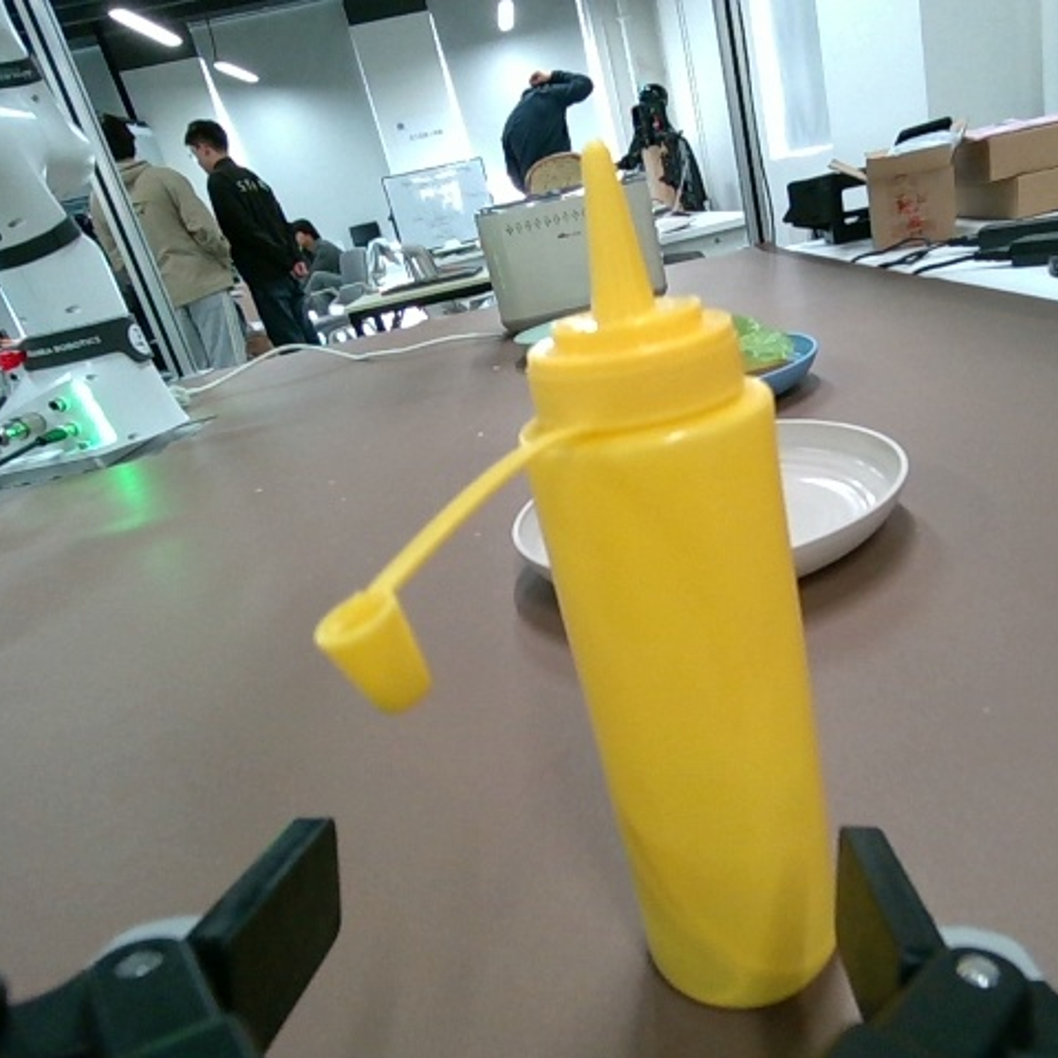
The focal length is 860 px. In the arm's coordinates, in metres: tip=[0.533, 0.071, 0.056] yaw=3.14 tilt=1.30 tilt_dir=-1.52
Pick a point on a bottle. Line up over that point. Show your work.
Bottle: at (679, 662)
Going straight down, the gripper lands at: (660, 1053)
Gap right in the image ≈ 0.023 m
Gap up in the image ≈ 0.005 m
Image right, in the arm's axes = (cos(yaw), sin(yaw)) = (cos(3.14), sin(3.14)) = (-1.000, 0.002)
Image up, in the arm's axes = (-sin(yaw), cos(yaw)) = (-0.002, -1.000)
Move = gap right * image right + gap up * image up = 0.023 * (-1.000, 0.002) + 0.005 * (-0.002, -1.000) = (-0.023, -0.005) m
Goal = tip + move = (0.533, 0.071) + (-0.023, -0.005) = (0.510, 0.066) m
Distance to move = sqrt((-0.023)^2 + (-0.005)^2) = 0.024 m
Lined up before the move (within 0.02 m)? 0.024 >= 0.02, so no
